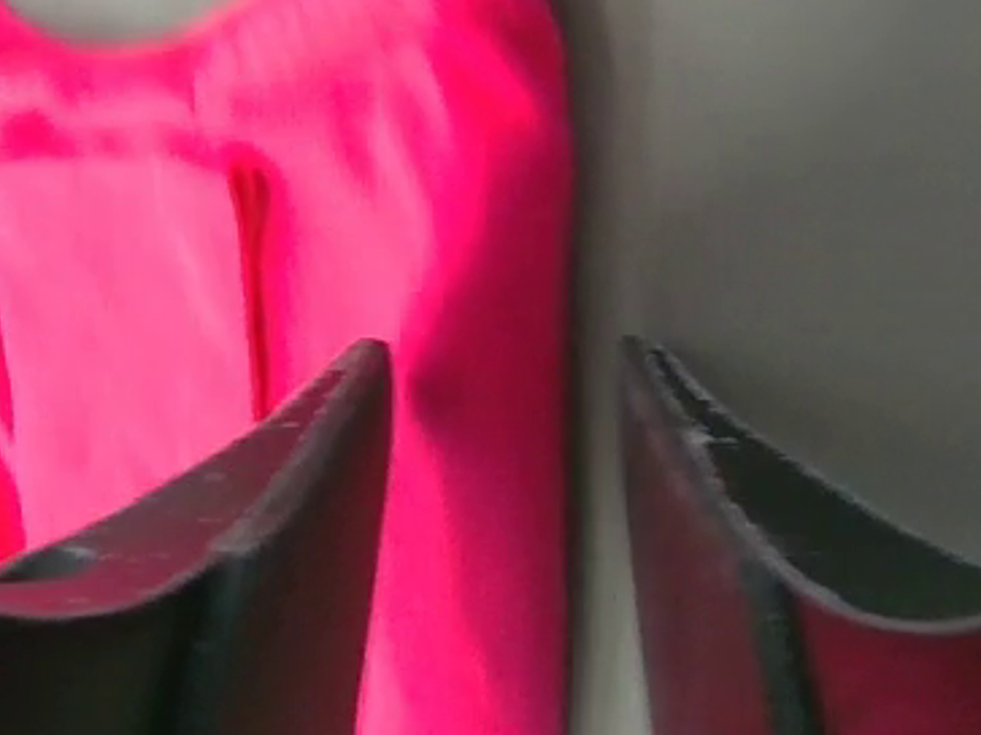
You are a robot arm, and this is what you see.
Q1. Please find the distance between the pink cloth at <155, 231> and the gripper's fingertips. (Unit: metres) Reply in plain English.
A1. The separation between the fingertips and the pink cloth at <155, 231> measures 0.083 m.

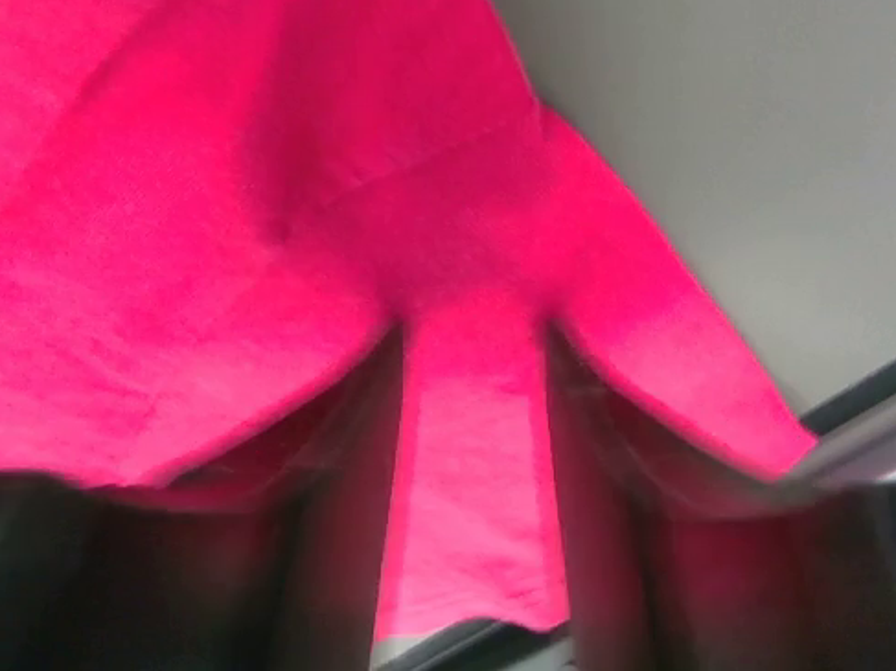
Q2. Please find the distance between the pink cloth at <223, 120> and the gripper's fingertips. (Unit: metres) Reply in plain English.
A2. The separation between the fingertips and the pink cloth at <223, 120> measures 0.065 m.

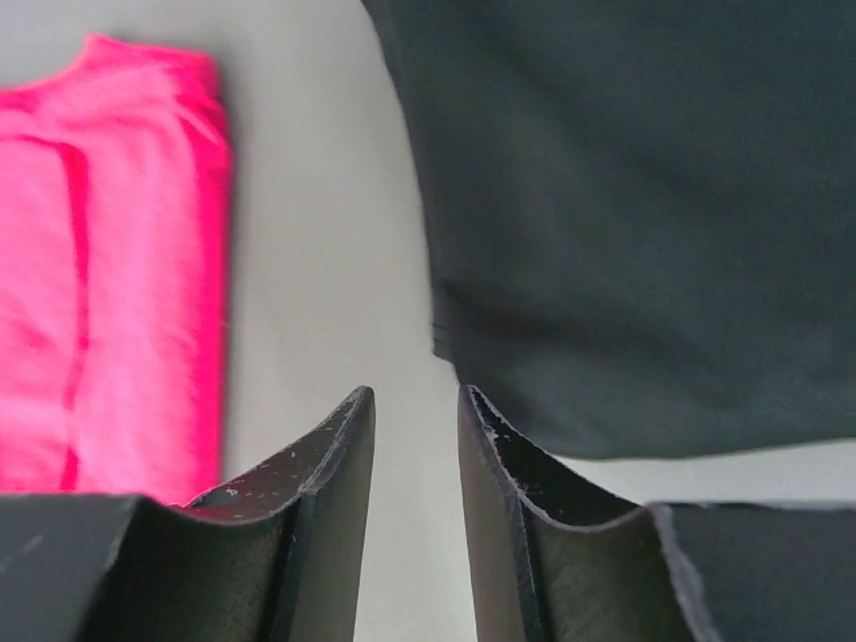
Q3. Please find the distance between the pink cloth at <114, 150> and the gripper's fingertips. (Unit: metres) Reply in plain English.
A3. The separation between the fingertips and the pink cloth at <114, 150> measures 0.152 m.

